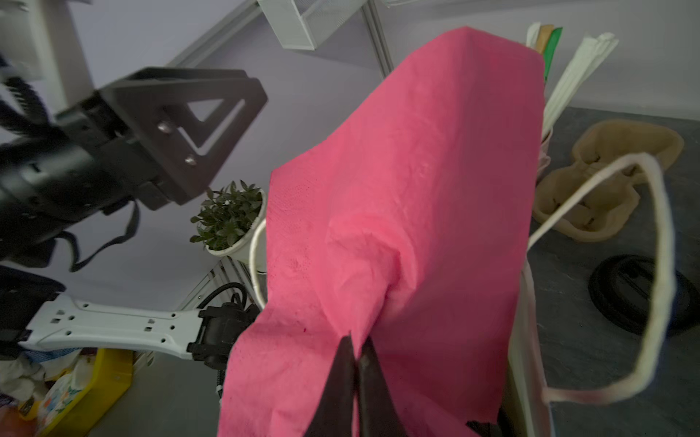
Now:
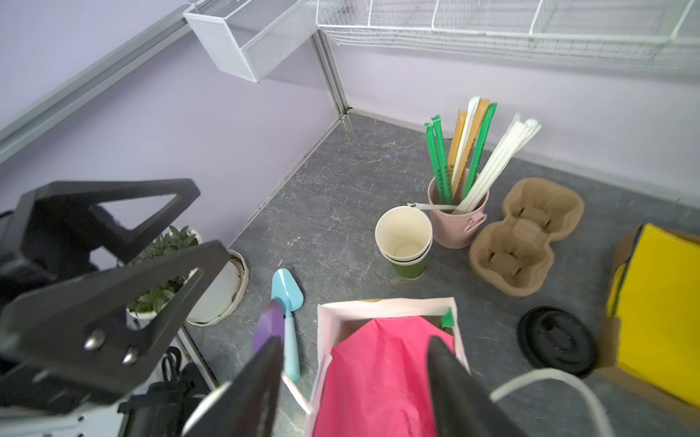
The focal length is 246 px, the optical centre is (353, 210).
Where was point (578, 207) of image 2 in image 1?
[674, 144]
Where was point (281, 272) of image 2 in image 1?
hidden
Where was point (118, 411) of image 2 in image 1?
[199, 316]
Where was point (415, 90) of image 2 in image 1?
hidden
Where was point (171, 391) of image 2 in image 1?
[238, 310]
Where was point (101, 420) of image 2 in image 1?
[189, 320]
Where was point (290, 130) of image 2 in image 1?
[342, 108]
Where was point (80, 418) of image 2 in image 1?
[173, 315]
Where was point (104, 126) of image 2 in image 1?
hidden
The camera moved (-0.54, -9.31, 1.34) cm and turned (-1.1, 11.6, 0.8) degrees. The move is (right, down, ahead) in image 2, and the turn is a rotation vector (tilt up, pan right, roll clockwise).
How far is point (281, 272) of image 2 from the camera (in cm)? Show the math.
In image 1: hidden, so can't triangulate
Depth by eye: about 53.1 cm
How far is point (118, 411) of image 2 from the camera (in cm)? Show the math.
In image 1: (199, 316)
Lens distortion: small, but non-square pixels can throw off triangulation
Depth by eye: about 32.6 cm
